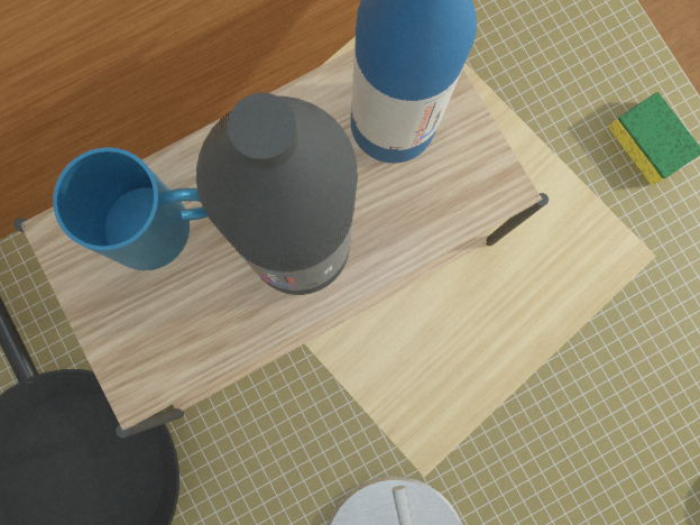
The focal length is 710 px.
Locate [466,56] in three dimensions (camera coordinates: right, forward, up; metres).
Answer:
(0.073, 0.448, 0.129)

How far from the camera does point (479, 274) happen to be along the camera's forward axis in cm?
83.3

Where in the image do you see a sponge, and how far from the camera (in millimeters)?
(655, 138), 823 millimeters

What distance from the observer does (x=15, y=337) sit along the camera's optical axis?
30.08 inches

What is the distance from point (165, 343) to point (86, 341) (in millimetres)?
67

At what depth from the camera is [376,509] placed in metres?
0.780

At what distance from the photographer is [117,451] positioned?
79.3 cm

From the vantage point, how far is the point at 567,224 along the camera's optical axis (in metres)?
0.843

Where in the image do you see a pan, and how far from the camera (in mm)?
(55, 448), 792 mm

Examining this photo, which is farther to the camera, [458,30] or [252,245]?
[458,30]

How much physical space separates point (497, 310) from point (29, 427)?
0.548 m

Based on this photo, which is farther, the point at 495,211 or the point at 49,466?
the point at 49,466

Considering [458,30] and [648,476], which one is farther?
[648,476]

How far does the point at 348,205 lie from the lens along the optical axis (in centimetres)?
38.2

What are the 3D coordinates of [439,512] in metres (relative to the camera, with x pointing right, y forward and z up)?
(0.097, 0.781, -0.273)

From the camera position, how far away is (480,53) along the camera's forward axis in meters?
0.871

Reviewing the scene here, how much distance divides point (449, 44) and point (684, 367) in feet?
1.866

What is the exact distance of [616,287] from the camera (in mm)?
834

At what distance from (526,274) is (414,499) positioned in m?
0.285

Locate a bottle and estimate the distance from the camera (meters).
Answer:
[282,190], 0.341 meters
